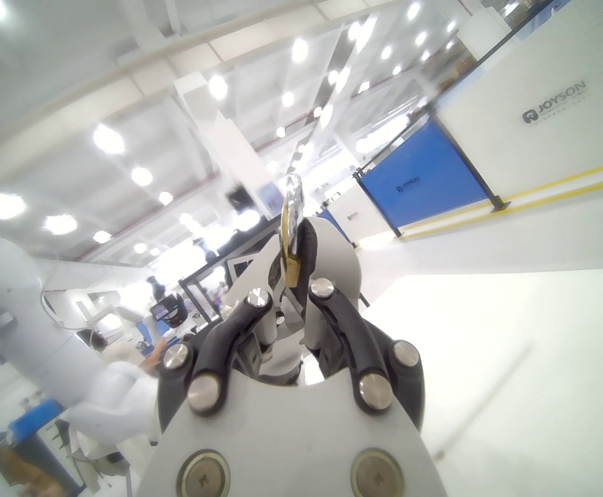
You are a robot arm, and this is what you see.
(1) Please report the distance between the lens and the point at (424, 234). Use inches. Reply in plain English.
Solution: The camera is separated from the point at (424, 234) by 107.9 in.
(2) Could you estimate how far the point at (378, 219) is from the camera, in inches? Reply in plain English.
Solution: Relative to the camera, the point at (378, 219) sits at a depth of 136.5 in.
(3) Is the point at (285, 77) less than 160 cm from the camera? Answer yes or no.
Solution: No.
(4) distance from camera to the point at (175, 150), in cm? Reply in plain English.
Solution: Seen from the camera, the point at (175, 150) lies at a depth of 343.4 cm.
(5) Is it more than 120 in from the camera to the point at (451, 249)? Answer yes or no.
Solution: No.
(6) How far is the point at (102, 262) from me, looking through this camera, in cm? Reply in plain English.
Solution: The point at (102, 262) appears at a camera distance of 462.1 cm.
